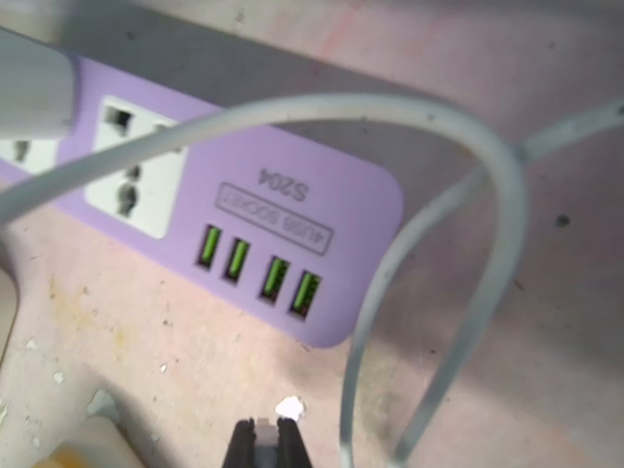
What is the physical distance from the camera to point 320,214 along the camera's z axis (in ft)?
0.291

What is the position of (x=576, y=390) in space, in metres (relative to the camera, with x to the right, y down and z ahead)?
(0.078, 0.044, 0.114)

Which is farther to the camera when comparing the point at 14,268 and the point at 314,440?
the point at 14,268

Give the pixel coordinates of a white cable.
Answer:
(242, 126)

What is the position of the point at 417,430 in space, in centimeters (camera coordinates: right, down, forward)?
(3.6, 6.5, 12.4)

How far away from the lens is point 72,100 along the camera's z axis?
99 mm

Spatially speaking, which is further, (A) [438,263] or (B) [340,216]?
(A) [438,263]

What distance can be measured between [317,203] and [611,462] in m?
0.115

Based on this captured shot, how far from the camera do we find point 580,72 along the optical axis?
10.4 cm

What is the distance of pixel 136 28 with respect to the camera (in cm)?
12.3

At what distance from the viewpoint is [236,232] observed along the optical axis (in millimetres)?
91

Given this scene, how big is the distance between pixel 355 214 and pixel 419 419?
0.079 m

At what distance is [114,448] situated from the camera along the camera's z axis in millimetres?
139

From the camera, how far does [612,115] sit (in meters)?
0.104

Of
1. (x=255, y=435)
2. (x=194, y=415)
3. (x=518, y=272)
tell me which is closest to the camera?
(x=255, y=435)

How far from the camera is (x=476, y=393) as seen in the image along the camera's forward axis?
119 millimetres

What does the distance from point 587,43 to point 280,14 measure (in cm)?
8.6

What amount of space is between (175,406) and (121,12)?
0.521 feet
